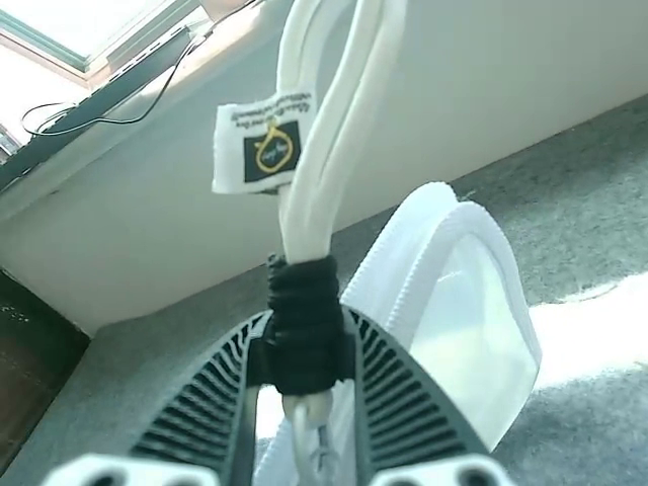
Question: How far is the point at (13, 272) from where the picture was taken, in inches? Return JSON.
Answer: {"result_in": 30.9}

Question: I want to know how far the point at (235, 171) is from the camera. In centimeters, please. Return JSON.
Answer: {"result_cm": 12.4}

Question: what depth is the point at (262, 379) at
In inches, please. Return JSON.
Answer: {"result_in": 4.4}

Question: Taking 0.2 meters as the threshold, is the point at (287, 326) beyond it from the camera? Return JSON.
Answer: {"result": false}

